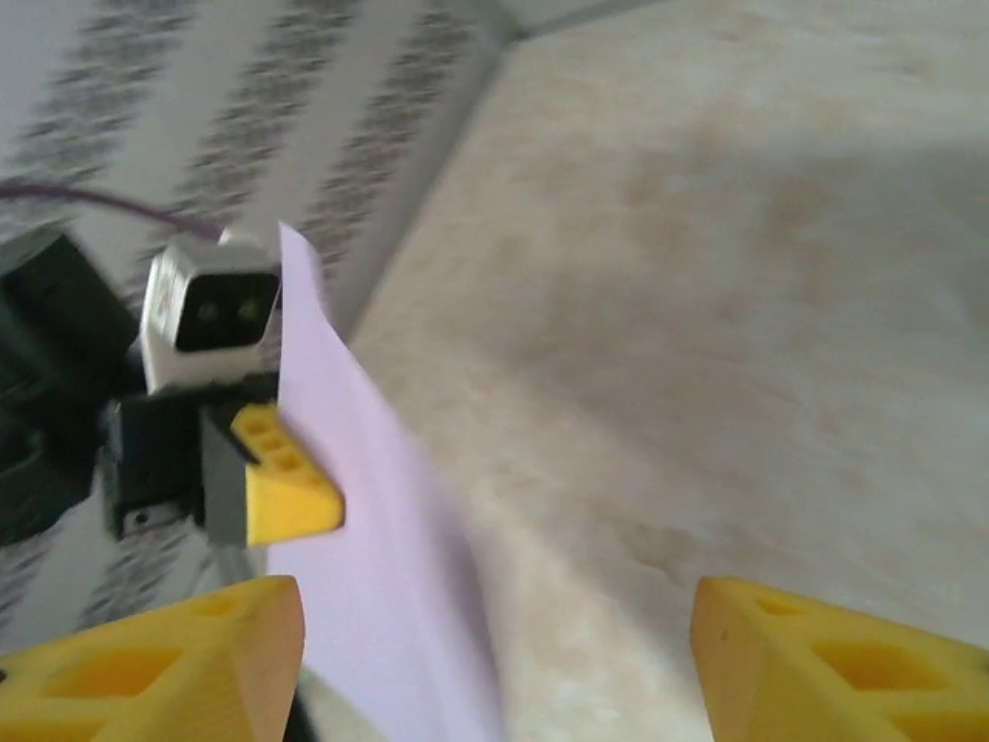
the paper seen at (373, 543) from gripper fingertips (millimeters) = 142
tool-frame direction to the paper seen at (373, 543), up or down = down
